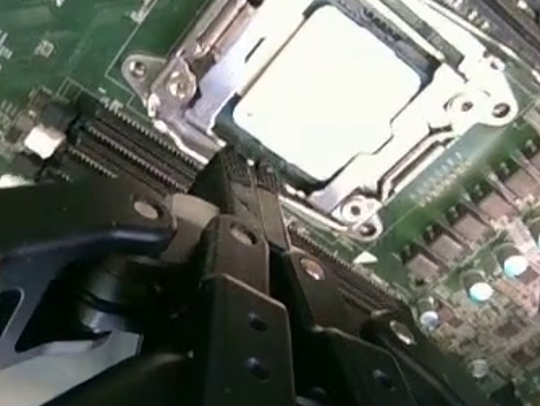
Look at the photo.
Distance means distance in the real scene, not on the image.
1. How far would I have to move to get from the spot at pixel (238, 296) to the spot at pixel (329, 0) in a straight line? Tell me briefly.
~10.7 cm
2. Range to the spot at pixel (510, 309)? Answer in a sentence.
Its depth is about 24.7 cm.
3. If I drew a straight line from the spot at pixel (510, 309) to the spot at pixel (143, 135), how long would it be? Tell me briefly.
Best guess: 14.9 cm.
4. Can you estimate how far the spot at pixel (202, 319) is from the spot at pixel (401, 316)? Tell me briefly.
Approximately 5.2 cm.
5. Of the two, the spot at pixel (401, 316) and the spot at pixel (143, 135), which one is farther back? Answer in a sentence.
I think the spot at pixel (143, 135).
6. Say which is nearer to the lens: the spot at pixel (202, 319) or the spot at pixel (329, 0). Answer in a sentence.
The spot at pixel (202, 319) is closer to the camera.
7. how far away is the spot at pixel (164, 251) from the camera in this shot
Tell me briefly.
Roughly 11.0 cm.
